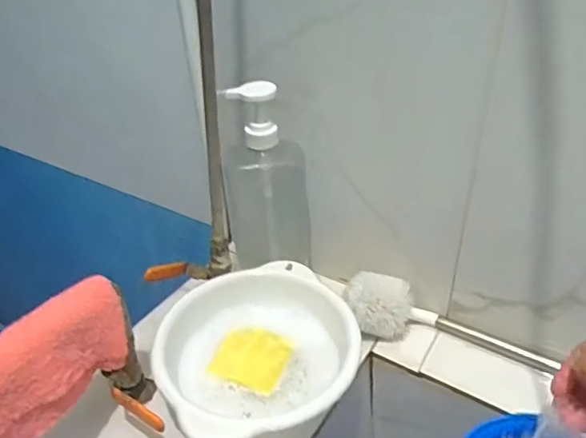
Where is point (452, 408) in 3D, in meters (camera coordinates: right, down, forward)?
(0.205, 0.244, 0.687)

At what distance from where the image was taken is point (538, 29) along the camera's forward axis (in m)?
0.43

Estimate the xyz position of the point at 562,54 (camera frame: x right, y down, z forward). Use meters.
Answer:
(0.215, -0.131, 0.427)

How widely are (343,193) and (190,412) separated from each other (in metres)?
0.30

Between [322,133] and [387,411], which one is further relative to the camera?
[387,411]

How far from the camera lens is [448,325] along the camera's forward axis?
2.072 feet

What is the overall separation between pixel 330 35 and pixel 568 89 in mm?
235

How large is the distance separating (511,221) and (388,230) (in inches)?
5.71

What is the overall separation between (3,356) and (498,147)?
0.46 meters

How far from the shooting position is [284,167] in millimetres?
604

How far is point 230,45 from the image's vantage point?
0.60 meters

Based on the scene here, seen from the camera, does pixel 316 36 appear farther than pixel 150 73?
No

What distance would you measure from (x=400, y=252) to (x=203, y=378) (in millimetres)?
268

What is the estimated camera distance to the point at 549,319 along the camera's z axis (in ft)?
1.83

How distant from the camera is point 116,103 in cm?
106.3

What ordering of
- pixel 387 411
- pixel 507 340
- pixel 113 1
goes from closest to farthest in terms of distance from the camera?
pixel 507 340 → pixel 387 411 → pixel 113 1

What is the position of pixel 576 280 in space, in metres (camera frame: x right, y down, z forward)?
(0.275, 0.060, 0.518)

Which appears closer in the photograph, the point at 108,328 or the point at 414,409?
the point at 108,328

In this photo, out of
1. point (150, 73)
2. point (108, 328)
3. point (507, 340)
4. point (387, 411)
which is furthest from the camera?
point (150, 73)

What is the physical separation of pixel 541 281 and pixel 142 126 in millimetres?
841

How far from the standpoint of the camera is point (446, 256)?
0.60 metres

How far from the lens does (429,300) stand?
0.64m

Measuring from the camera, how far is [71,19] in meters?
0.91
